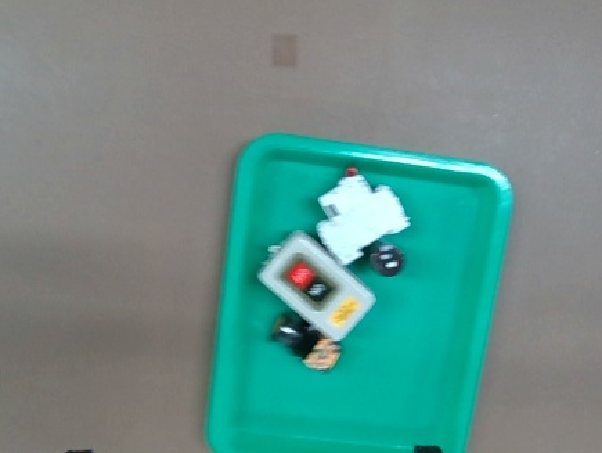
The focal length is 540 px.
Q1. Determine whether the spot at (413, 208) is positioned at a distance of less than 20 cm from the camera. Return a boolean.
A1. False

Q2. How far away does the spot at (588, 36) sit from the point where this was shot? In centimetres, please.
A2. About 53.0 cm

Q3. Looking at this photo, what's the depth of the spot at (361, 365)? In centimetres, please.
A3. About 55.2 cm

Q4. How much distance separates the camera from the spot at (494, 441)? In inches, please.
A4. About 22.5 in

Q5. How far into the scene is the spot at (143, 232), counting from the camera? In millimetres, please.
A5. About 526 mm

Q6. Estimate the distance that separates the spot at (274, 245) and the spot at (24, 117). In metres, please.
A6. About 0.268 m

